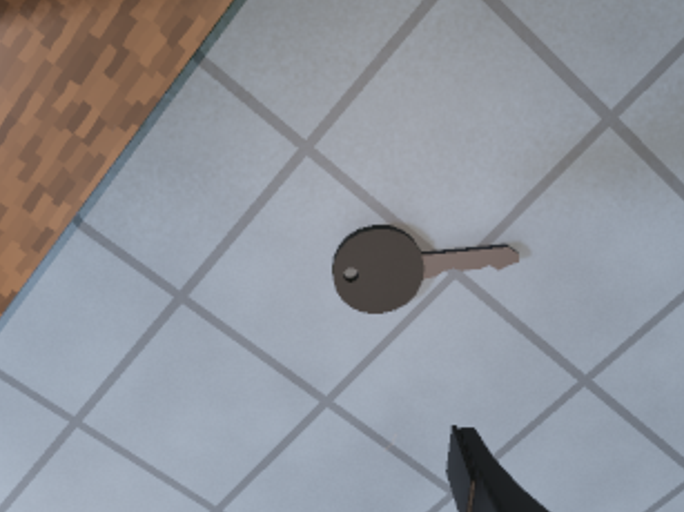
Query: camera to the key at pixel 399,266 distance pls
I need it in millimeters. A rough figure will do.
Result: 215mm
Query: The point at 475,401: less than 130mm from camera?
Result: no
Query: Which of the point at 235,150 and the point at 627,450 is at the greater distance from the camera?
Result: the point at 627,450
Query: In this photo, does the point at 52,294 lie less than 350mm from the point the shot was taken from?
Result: yes
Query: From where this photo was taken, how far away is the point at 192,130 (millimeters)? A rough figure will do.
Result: 202mm
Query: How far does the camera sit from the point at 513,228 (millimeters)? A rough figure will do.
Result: 218mm
